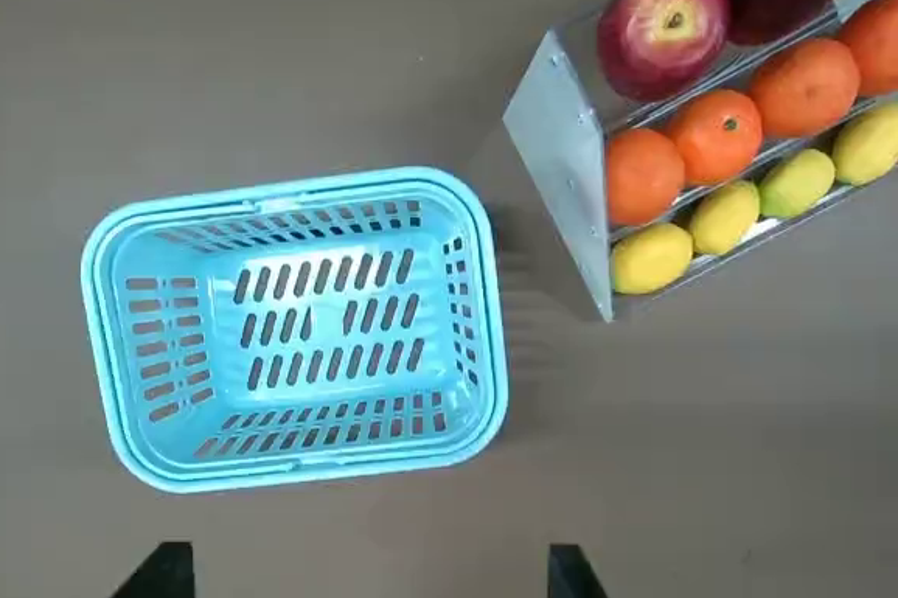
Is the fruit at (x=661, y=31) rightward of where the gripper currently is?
Yes.
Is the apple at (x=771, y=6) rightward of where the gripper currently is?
Yes.
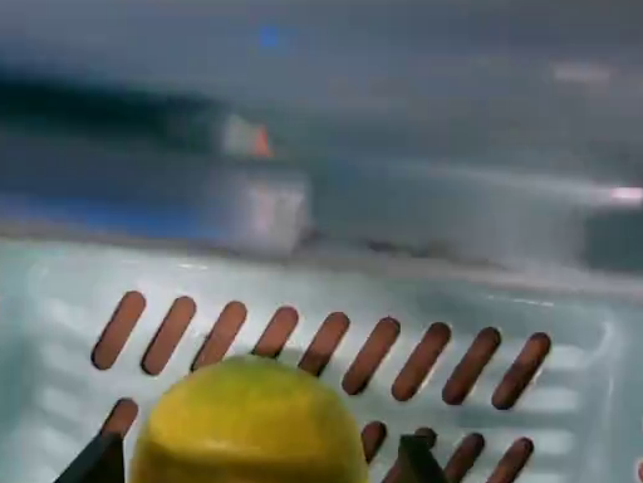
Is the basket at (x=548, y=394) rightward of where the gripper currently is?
Yes.
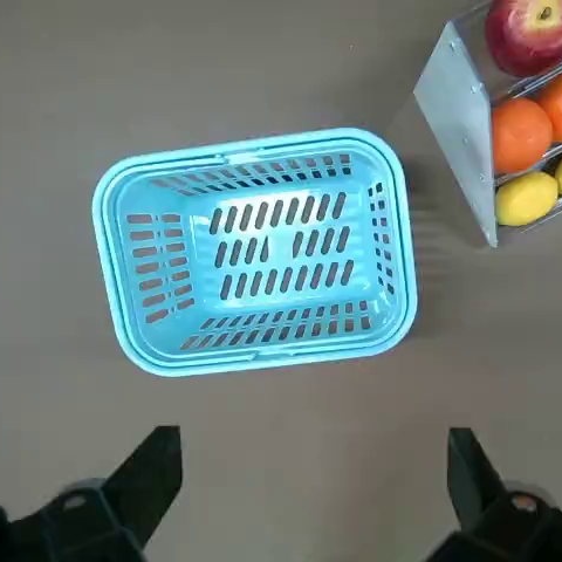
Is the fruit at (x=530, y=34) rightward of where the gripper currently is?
Yes.
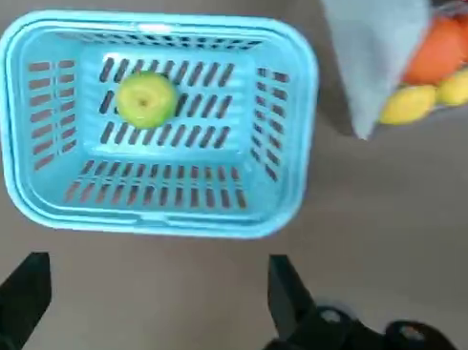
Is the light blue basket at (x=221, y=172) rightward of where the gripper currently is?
Yes.
